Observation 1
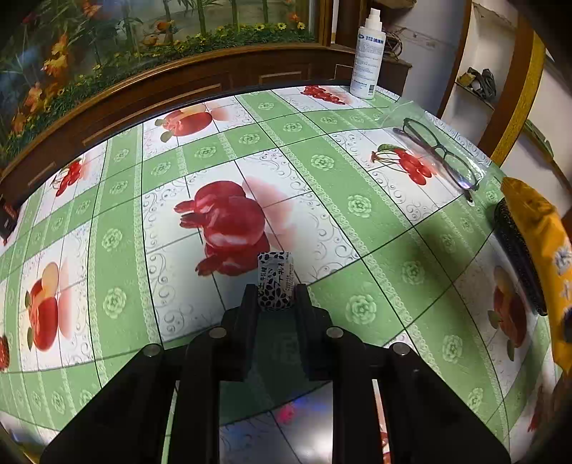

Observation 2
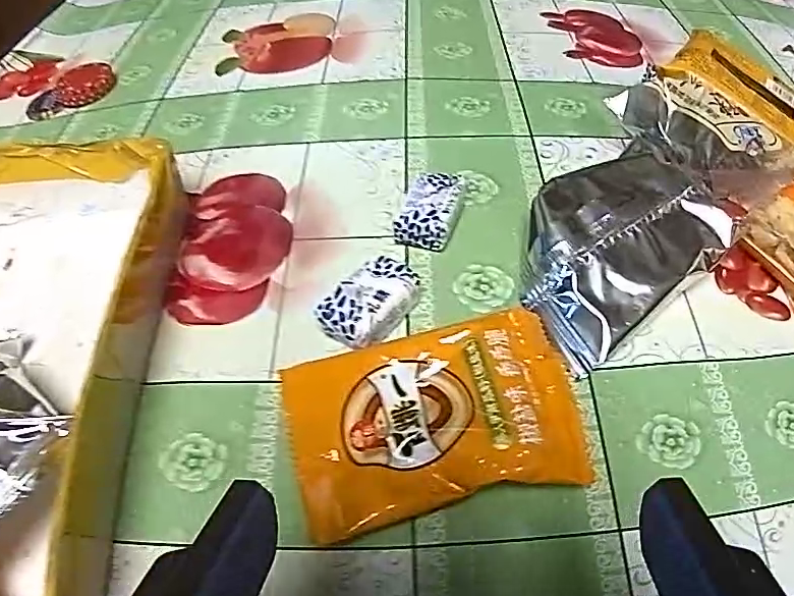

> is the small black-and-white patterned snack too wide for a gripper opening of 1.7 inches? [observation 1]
no
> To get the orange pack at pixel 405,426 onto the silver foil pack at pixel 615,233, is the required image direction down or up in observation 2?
up
